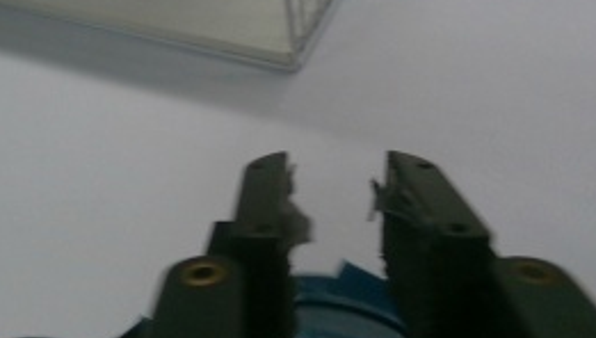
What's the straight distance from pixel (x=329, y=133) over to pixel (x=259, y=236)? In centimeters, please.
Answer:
I get 22.5 cm.
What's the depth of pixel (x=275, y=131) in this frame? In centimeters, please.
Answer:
Approximately 30.5 cm.
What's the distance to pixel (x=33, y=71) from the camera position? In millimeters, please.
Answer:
Maybe 360 mm.
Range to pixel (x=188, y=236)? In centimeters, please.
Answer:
Its depth is about 27.0 cm.
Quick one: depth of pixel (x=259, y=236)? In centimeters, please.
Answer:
I'd say 7.9 cm.
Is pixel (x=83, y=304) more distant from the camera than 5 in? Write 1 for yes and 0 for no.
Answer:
1
